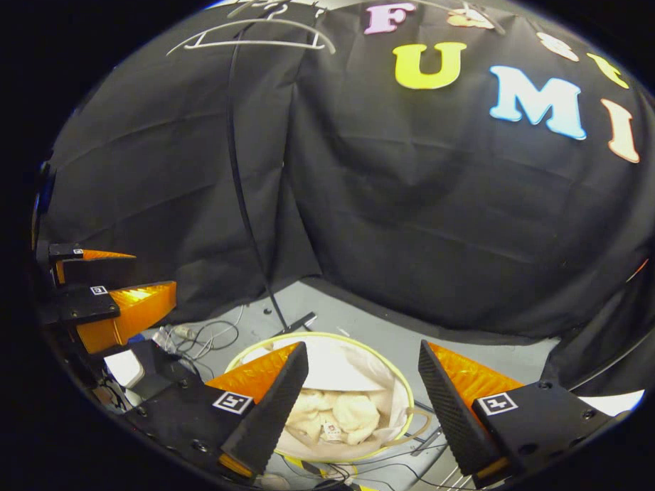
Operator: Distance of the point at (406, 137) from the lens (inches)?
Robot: I'd say 25.7 inches.
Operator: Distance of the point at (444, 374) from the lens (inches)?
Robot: I'd say 3.5 inches.
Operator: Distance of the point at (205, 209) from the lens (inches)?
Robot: I'd say 33.6 inches.
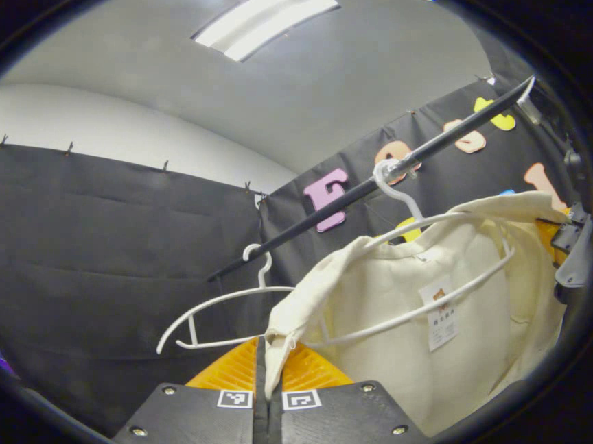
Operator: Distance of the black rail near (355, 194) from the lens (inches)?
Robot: I'd say 11.4 inches.
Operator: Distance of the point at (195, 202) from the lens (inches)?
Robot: I'd say 44.6 inches.
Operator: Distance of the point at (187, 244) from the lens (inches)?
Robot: I'd say 37.2 inches.
